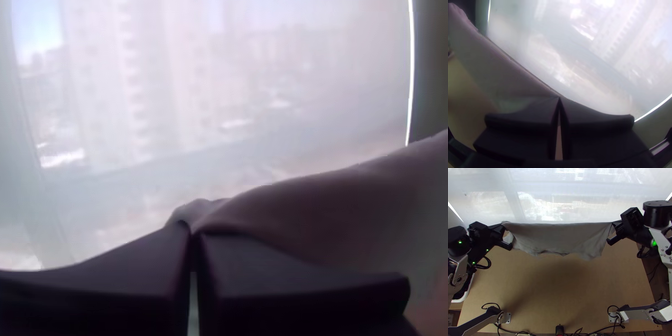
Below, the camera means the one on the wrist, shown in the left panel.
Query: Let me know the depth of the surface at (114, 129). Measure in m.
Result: Around 0.638 m.
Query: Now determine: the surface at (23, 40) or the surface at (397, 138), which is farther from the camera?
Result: The surface at (397, 138).
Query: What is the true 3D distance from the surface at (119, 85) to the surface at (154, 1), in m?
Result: Around 0.195 m.
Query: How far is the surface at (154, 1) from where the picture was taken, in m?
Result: Around 0.572 m.
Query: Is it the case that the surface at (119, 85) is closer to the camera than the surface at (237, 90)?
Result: Yes.
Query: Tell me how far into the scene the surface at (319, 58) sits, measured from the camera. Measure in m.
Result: Around 0.804 m.
